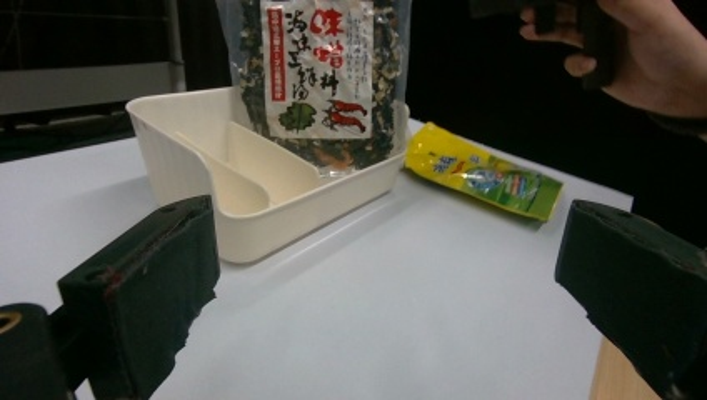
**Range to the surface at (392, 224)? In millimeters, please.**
351 mm.

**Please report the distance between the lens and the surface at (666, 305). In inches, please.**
2.5 in.

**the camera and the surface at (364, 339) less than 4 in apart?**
Nope.

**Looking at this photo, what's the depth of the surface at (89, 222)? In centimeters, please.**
29.1 cm.

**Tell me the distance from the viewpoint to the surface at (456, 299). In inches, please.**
10.8 in.

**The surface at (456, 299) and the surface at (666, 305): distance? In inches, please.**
8.7 in.

